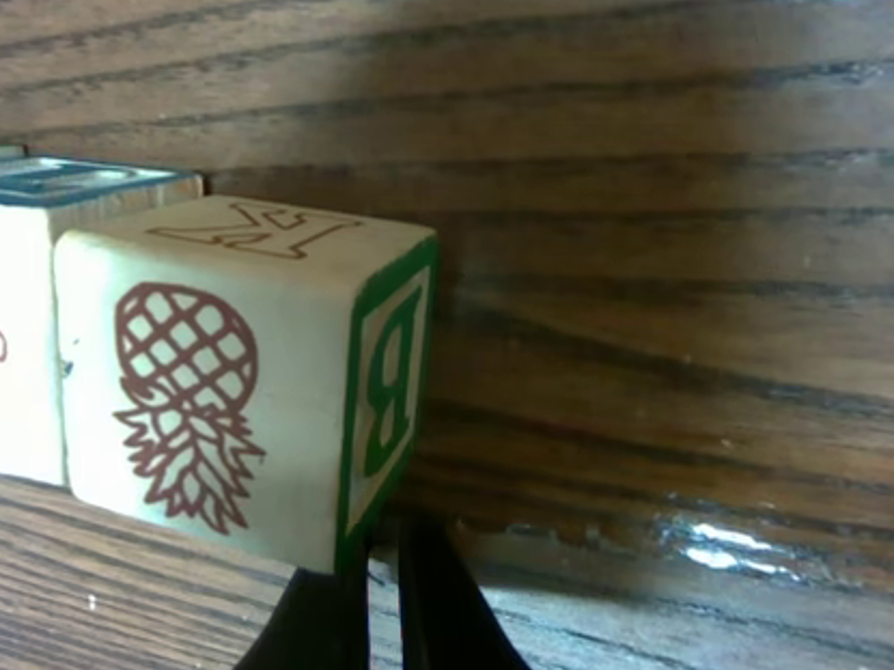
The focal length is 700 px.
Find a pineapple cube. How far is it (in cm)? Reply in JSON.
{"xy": [238, 399], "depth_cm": 6.6}
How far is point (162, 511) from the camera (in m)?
0.071
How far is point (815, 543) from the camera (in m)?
0.081
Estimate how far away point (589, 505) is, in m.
0.088
